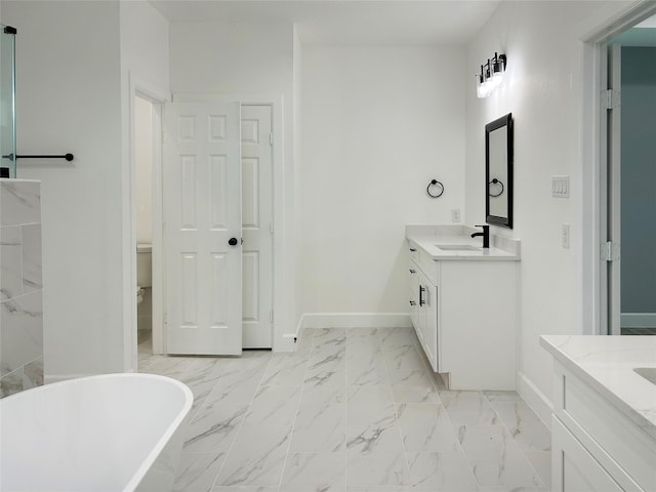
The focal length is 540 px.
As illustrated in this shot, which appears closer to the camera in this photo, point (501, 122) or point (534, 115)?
point (534, 115)

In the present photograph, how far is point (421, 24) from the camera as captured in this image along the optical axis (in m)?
4.45

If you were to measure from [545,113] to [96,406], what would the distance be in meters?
2.72

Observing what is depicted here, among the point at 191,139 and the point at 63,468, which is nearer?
the point at 63,468

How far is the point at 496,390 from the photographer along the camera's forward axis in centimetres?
354

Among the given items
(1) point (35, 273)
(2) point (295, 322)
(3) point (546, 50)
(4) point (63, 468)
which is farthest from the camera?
(2) point (295, 322)

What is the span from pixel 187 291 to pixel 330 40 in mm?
2601

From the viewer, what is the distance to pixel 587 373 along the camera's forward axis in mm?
1323

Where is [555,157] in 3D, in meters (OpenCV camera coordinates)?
(1.23, -0.48, 2.93)

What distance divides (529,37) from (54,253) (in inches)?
130

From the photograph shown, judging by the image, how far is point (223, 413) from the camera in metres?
3.20

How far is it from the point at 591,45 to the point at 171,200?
124 inches

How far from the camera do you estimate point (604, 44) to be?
2.57 metres

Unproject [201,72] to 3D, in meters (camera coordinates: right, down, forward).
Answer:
(-1.04, -1.42, 4.42)

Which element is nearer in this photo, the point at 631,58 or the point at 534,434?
the point at 534,434

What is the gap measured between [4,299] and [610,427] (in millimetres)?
2280

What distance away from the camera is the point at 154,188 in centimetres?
435

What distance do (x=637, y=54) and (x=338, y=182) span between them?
2.80 metres

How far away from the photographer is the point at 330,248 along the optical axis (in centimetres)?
529

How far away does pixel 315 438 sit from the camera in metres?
2.87

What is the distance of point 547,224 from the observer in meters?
3.04

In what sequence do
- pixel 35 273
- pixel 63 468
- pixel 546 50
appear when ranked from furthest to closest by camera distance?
1. pixel 546 50
2. pixel 35 273
3. pixel 63 468

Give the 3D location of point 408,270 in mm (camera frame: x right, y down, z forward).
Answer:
(786, 235, 5277)
